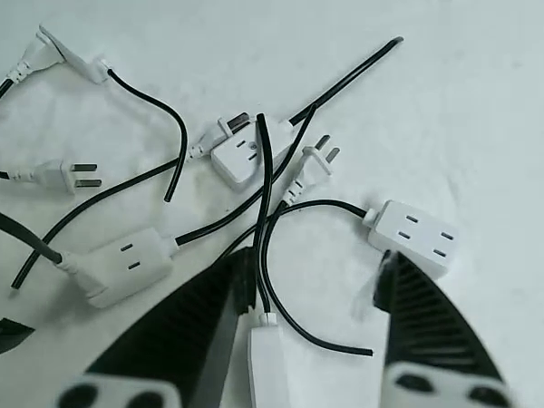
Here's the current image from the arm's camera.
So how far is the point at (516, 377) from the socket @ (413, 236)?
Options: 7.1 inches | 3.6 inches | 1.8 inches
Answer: 3.6 inches
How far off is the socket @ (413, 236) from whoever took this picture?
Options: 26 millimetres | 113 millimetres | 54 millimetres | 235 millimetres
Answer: 235 millimetres
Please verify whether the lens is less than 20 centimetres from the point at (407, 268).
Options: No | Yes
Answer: Yes
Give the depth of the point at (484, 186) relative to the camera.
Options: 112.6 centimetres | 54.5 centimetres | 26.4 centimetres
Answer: 26.4 centimetres
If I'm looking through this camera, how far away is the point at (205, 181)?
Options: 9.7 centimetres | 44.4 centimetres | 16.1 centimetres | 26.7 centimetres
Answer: 26.7 centimetres
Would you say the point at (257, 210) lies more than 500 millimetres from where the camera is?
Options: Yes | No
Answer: No
